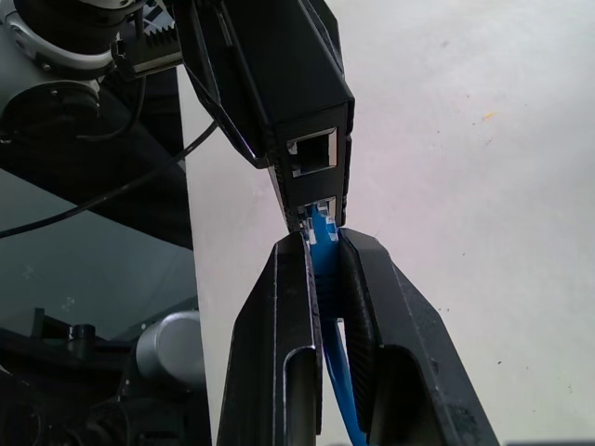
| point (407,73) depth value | 28.7 cm |
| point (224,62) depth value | 9.3 cm |
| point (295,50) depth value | 8.4 cm |
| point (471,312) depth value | 19.4 cm |
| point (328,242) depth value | 9.0 cm |
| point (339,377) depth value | 9.3 cm |
